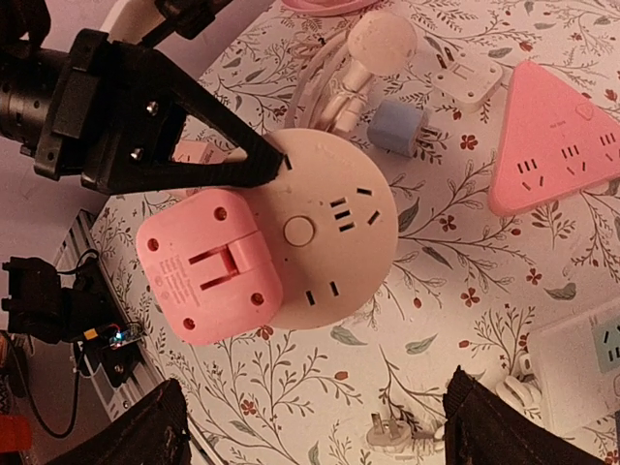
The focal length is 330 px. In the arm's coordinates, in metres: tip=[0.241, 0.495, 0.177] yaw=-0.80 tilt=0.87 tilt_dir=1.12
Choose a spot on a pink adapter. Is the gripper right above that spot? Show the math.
Pink adapter: at (203, 252)
Where the gripper would land: (397, 365)
Error right in the picture ~ -0.052 m
Error up in the picture ~ 0.057 m
Picture right, in the arm's axes = (cos(yaw), sin(yaw)) = (cos(-0.80), sin(-0.80)) = (0.697, -0.717)
Picture up, in the arm's axes = (-sin(yaw), cos(yaw)) = (0.717, 0.697)
Move = error right * picture right + error up * picture up = -0.052 * (0.697, -0.717) + 0.057 * (0.717, 0.697) = (0.005, 0.077) m
New position = tip + move = (0.241, 0.495) + (0.005, 0.077) = (0.246, 0.572) m
Distance to move = sqrt(0.005**2 + 0.077**2) = 0.077 m
Lined up (within 0.02 m)? 0.077 >= 0.02, so no
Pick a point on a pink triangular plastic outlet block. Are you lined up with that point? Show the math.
Pink triangular plastic outlet block: at (560, 140)
Where the gripper would land: (397, 365)
Error right in the picture ~ 0.156 m
Error up in the picture ~ 0.147 m
Picture right, in the arm's axes = (cos(yaw), sin(yaw)) = (cos(-0.80), sin(-0.80)) = (0.697, -0.717)
Picture up, in the arm's axes = (-sin(yaw), cos(yaw)) = (0.717, 0.697)
Move = error right * picture right + error up * picture up = 0.156 * (0.697, -0.717) + 0.147 * (0.717, 0.697) = (0.214, -0.009) m
New position = tip + move = (0.241, 0.495) + (0.214, -0.009) = (0.455, 0.486) m
Distance to move = sqrt(0.214**2 + (-0.009)**2) = 0.214 m
Lined up (within 0.02 m)? 0.214 >= 0.02, so no
